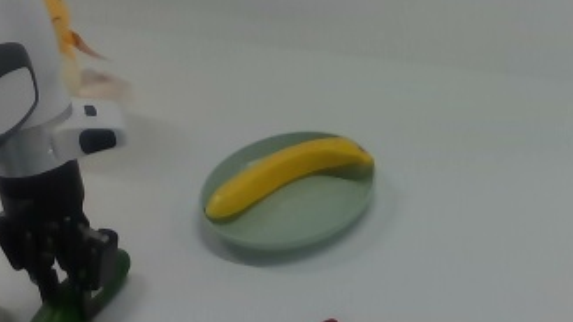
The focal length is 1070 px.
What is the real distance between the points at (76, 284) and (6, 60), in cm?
26.6
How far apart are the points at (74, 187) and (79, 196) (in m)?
0.013
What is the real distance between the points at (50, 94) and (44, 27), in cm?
6.0
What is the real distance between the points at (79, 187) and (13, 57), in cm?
17.8
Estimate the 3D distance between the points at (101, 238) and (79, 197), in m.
0.043
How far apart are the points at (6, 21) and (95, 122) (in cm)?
13.1
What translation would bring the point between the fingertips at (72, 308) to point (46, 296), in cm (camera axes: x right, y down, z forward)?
-2.5, -1.3, -0.5
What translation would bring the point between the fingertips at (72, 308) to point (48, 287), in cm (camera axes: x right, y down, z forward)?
-2.3, -2.2, -0.4
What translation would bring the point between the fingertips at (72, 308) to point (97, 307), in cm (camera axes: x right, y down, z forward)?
2.9, -0.5, -1.8
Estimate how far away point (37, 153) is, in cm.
94.0
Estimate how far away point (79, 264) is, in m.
1.023
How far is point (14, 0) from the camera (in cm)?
88.4
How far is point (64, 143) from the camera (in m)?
0.950
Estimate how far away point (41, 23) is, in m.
0.913
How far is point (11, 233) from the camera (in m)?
1.047
